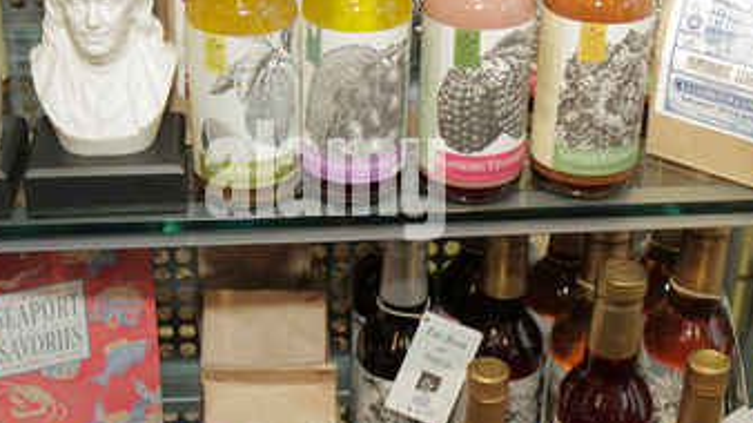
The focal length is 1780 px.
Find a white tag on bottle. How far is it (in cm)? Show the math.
Pixel: (433, 370)
Opposite edges: (413, 417), (453, 321)
Apparent size = sqrt((453 - 413)^2 + (417 - 321)^2) = 104 px
Physical size ≈ 8.3 cm
Distance = focal length * physical size / apparent size = 1780 * 8.3 / 104 = 142.1 cm
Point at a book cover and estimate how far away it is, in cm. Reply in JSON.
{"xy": [41, 381], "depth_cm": 143.4}
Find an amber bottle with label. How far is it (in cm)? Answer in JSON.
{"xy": [604, 410], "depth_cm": 139.9}
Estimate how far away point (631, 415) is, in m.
1.40
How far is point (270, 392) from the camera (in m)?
1.46
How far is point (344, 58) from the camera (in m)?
1.22
